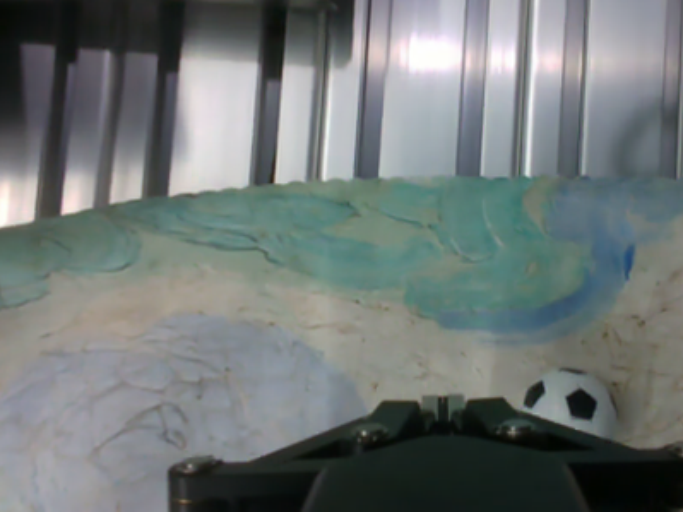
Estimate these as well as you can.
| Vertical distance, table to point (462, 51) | 0.0 centimetres |
